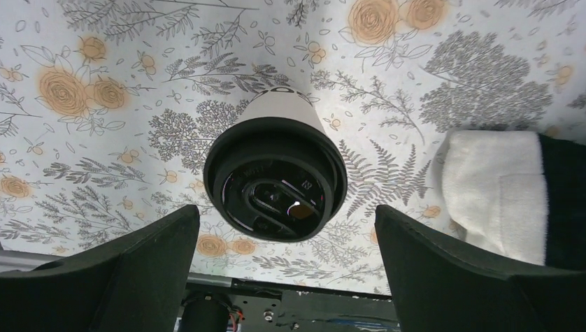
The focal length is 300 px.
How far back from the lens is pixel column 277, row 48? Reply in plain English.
Looks like 25.3 cm.

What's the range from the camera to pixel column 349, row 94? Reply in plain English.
Looks like 27.3 cm.

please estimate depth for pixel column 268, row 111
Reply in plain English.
The camera is 17.9 cm from pixel column 268, row 111.

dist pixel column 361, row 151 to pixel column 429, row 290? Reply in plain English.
It's about 22.0 cm.

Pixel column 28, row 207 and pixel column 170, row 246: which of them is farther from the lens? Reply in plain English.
Pixel column 28, row 207 is further.

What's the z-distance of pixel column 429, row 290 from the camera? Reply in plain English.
Approximately 9.1 cm.

